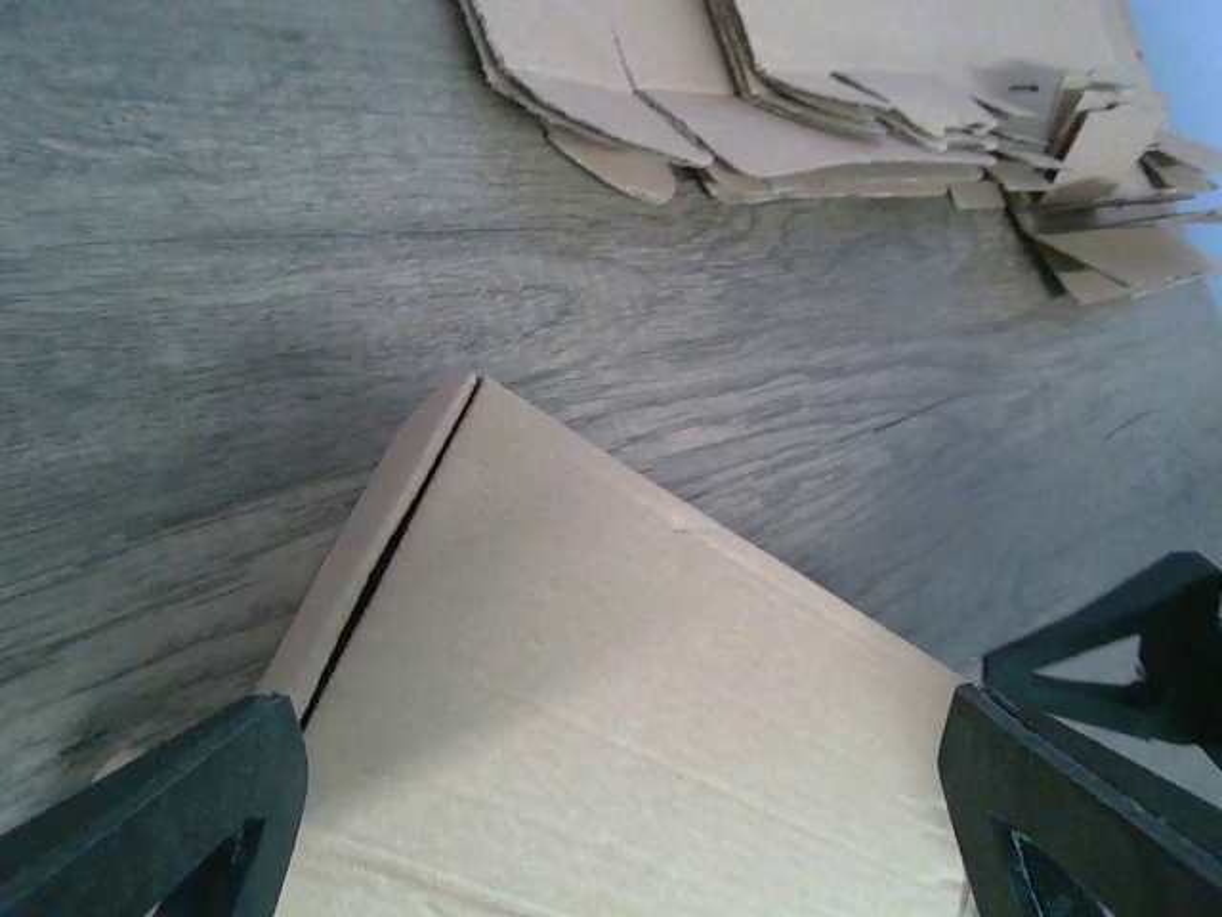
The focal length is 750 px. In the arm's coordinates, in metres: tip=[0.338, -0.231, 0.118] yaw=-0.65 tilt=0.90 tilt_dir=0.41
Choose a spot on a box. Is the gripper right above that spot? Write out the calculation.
Box: pixel (575, 705)
Going straight down, the gripper lands at: (471, 729)
Offset right in the picture ~ 0.021 m
Offset up in the picture ~ 0.004 m
Picture right, in the arm's axes = (cos(yaw), sin(yaw)) = (cos(-0.65), sin(-0.65)) = (0.796, -0.605)
Picture up, in the arm's axes = (-sin(yaw), cos(yaw)) = (0.605, 0.796)
Move = offset right * picture right + offset up * picture up = 0.021 * (0.796, -0.605) + 0.004 * (0.605, 0.796) = (0.019, -0.010) m
Target = tip + move = (0.338, -0.231) + (0.019, -0.010) = (0.357, -0.241) m
Distance to move = sqrt(0.019**2 + (-0.010)**2) = 0.021 m
Lined up (within 0.02 m)? 0.021 >= 0.02, so no
